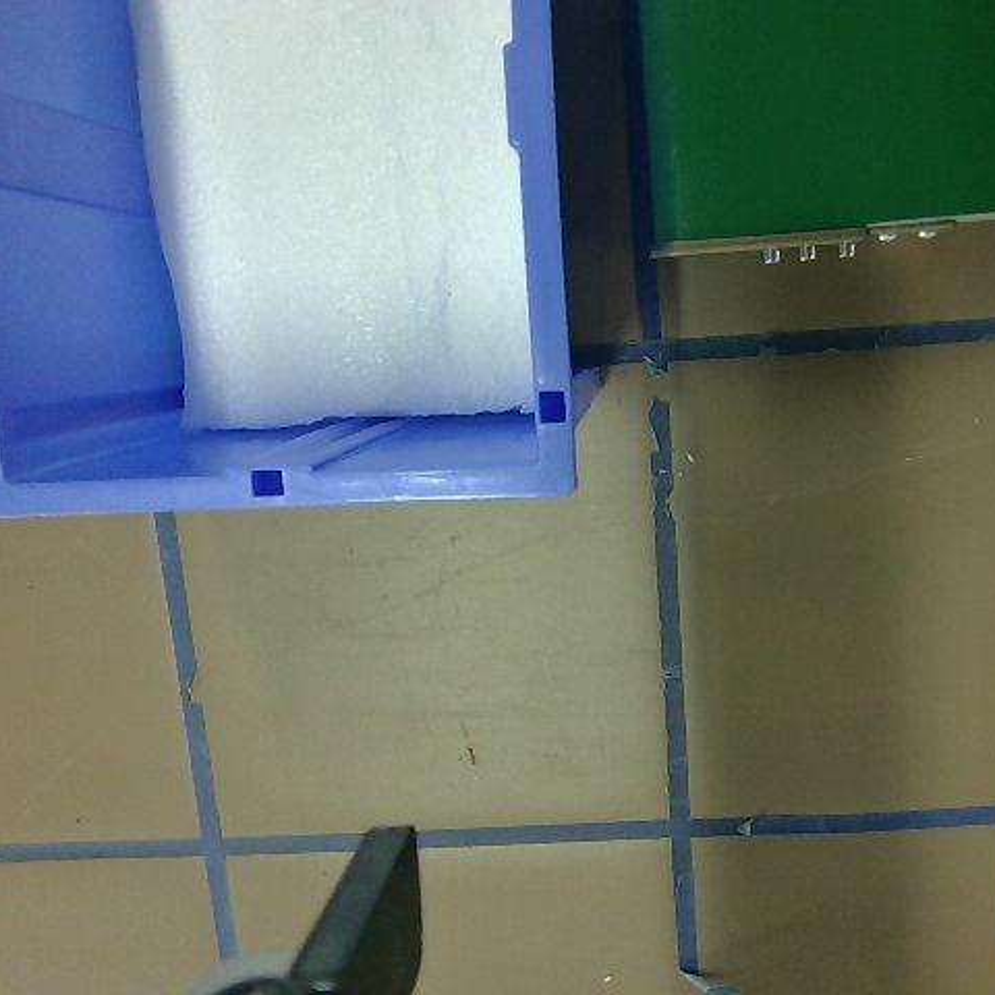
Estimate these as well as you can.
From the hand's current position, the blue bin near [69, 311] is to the left.
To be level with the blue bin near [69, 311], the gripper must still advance 20.4 cm.
